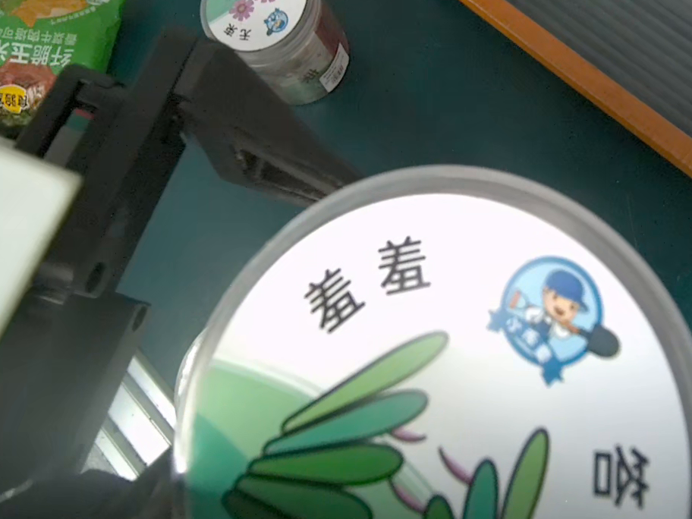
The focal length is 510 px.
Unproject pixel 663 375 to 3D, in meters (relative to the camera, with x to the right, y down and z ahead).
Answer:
(0.043, 0.015, 0.066)

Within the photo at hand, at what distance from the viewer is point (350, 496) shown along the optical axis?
0.244 ft

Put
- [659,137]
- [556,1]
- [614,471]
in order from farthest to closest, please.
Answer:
[556,1] → [659,137] → [614,471]

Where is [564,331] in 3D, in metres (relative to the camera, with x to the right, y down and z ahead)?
(0.031, 0.009, 0.069)

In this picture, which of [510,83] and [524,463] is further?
[510,83]

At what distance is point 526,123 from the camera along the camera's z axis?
379 mm

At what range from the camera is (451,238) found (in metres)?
0.076

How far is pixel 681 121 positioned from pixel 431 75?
0.198 meters

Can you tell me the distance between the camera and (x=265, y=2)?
1.166 ft

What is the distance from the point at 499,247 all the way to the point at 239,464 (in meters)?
0.046

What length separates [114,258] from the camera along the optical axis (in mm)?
144

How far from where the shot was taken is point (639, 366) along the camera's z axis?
0.066 meters

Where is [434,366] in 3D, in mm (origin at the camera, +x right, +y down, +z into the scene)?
(13, 13, 73)

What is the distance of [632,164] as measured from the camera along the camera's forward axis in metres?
0.353

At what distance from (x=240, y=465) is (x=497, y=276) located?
0.142ft

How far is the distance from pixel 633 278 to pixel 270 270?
0.054 metres

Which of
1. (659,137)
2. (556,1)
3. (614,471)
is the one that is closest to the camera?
(614,471)

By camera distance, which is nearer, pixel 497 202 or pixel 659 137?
pixel 497 202

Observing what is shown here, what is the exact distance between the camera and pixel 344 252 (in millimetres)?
80

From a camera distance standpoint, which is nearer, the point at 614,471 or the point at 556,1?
the point at 614,471

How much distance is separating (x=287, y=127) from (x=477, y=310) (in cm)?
10.1

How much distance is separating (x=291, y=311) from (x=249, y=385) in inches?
0.44

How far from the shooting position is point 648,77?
34.9 centimetres
